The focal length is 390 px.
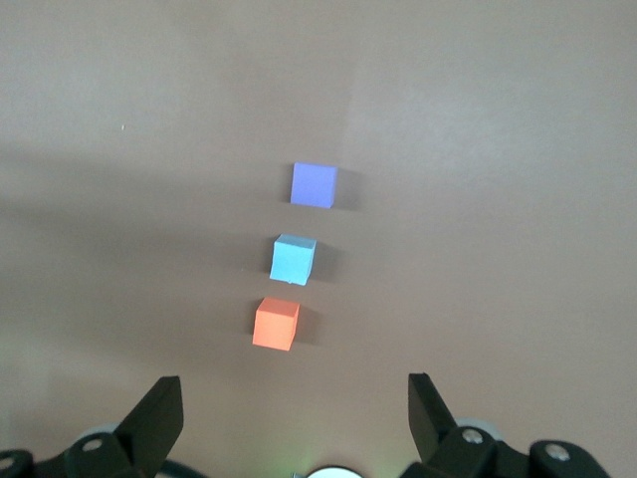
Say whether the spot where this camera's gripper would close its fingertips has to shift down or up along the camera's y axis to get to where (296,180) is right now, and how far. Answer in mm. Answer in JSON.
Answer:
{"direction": "up", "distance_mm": 148}

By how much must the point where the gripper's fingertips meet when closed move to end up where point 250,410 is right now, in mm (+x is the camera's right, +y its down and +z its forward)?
(-125, 267, 572)

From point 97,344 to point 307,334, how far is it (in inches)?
16.41

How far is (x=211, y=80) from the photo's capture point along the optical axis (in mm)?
609

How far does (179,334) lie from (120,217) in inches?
9.32

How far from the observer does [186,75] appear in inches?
24.10

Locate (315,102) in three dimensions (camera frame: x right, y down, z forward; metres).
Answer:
(-0.009, -0.215, 0.598)

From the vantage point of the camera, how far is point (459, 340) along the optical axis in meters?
0.66

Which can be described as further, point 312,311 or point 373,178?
point 312,311

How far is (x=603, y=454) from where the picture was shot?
26.35 inches

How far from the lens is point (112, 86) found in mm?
630

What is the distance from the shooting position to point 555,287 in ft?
2.02

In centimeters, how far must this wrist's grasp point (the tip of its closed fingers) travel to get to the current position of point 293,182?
43.4

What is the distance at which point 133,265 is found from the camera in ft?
2.29

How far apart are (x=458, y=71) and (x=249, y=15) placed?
32.5 cm

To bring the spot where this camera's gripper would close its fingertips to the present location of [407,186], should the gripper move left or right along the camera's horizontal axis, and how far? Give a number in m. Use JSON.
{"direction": "right", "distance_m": 0.148}

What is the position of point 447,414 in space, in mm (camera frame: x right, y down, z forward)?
(38, 53, 116)

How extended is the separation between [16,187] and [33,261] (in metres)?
0.14

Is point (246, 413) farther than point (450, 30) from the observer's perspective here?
Yes

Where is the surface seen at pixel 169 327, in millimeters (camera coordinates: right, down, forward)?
(-283, 162, 716)

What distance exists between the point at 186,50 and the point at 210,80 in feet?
0.19

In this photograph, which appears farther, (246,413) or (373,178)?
(246,413)

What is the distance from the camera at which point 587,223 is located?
0.59 metres

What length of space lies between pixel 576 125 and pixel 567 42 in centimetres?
11.7

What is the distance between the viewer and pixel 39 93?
2.124 feet
